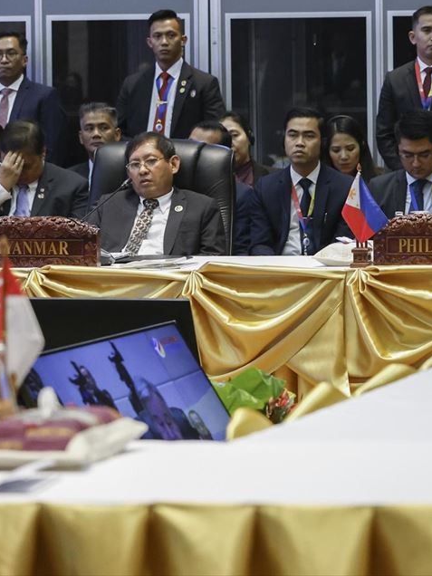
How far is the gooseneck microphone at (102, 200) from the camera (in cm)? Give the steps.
Edges: (82, 218), (126, 178)
Real size across the view ≈ 18.9 cm
Size in pixels = √((126 − 82)² + (218 − 178)²) = 59 px
Focal length ≈ 2850 px
Depth = focal length × real size / size in pixels = 2850 × 18.9 / 59 = 913.0 cm
